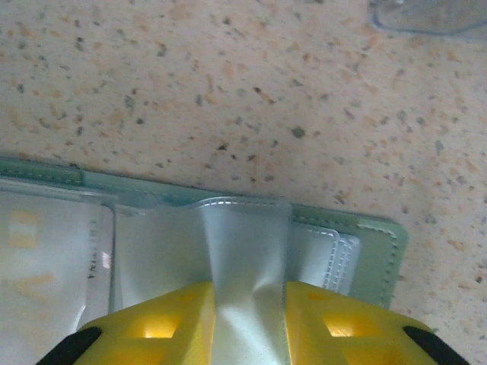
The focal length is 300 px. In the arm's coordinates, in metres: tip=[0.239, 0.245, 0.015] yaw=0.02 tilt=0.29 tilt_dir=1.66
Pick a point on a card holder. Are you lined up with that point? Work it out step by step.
Card holder: at (377, 255)
Where the gripper would land: (249, 293)
Offset right in the image ≈ 0.041 m
Offset up in the image ≈ 0.010 m
Image right, in the arm's axes = (cos(yaw), sin(yaw)) = (cos(0.02), sin(0.02)) = (1.000, 0.020)
Image up, in the arm's axes = (-sin(yaw), cos(yaw)) = (-0.020, 1.000)
Move = offset right × image right + offset up × image up = 0.041 × (1.000, 0.020) + 0.010 × (-0.020, 1.000) = (0.041, 0.011) m
Goal = tip + move = (0.239, 0.245) + (0.041, 0.011) = (0.280, 0.256) m
Length of the move = √(0.041² + 0.011²) = 0.042 m
Lined up (within 0.02 m)? 0.042 ≥ 0.02, so no
